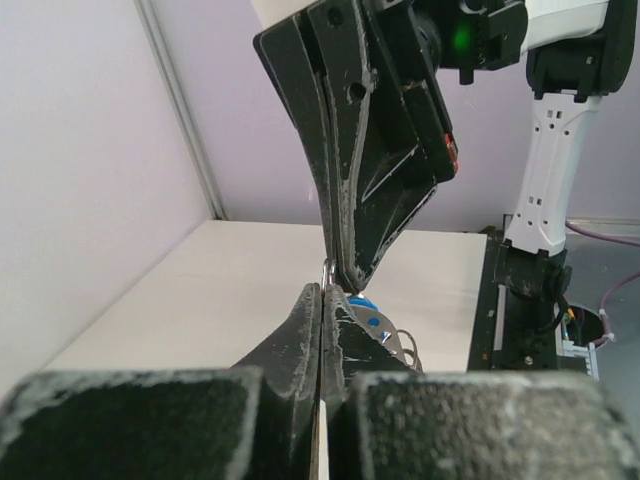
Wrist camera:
Which is farther away in this picture, the point at (357,126) or the point at (116,113)?
The point at (116,113) is more distant.

Which is farther away in this picture, the point at (224,460) or the point at (114,283)?
The point at (114,283) is more distant.

Which is farther away in this picture, the point at (436,179) or the point at (228,248)?
The point at (228,248) is more distant.

In three-dimensional space, how far apart are the point at (436,179) and the point at (228,248)?
Close to 0.829 m.

what depth is the point at (310,326) at
Estimated at 0.103 m.

